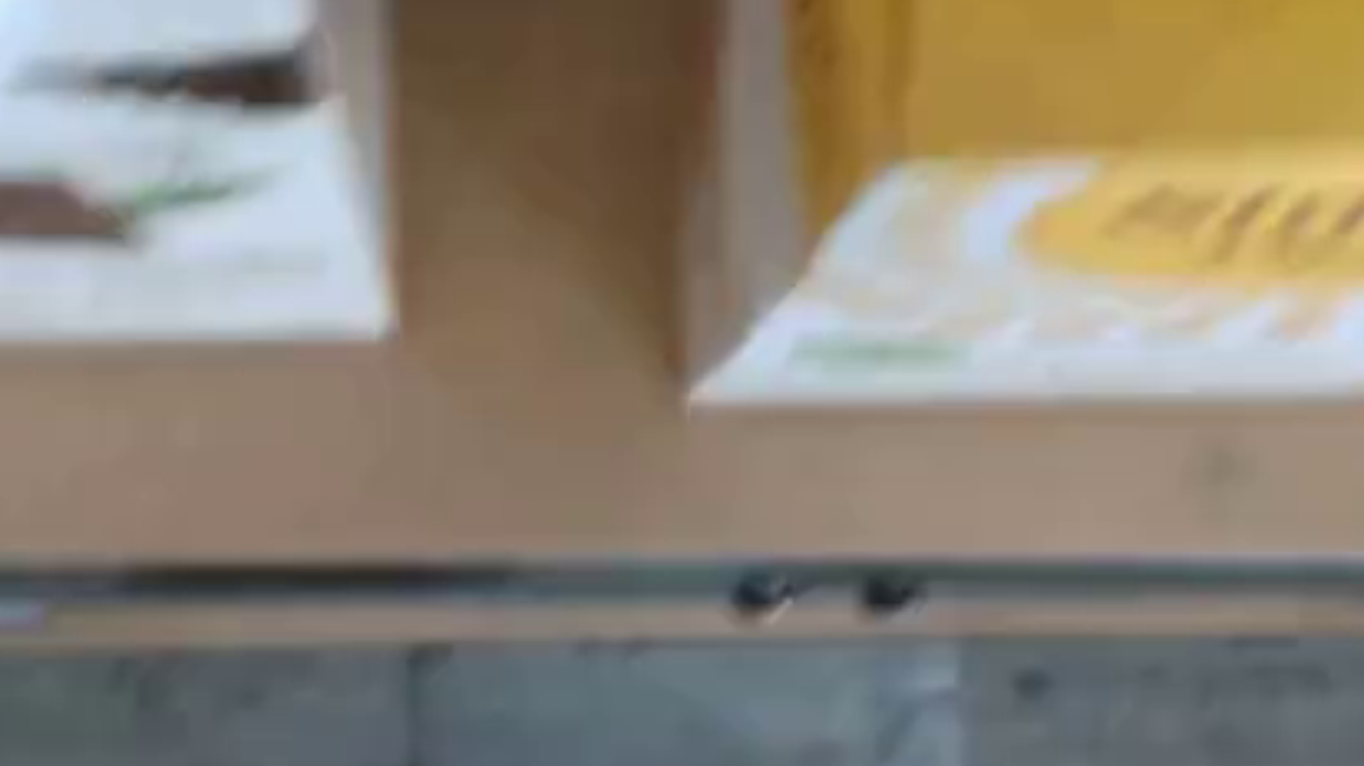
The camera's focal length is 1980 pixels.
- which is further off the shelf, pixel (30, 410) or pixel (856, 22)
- Pixel (856, 22).
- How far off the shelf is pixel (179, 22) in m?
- 0.137 m.
